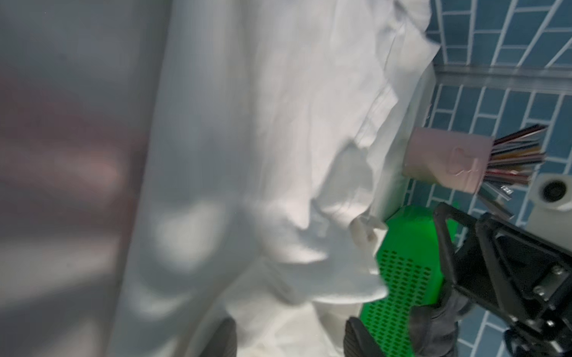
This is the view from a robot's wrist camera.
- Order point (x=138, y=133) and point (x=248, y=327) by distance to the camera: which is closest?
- Point (x=138, y=133).
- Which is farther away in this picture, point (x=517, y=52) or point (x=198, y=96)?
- Point (x=517, y=52).
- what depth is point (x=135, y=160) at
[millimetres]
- 78 millimeters.
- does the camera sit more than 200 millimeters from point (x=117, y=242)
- No.
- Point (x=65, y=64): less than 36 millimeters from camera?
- No.
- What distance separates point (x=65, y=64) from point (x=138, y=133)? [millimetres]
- 22 millimeters.
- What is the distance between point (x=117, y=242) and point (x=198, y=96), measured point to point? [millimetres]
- 47 millimeters.
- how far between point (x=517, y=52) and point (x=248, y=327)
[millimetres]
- 576 millimeters.
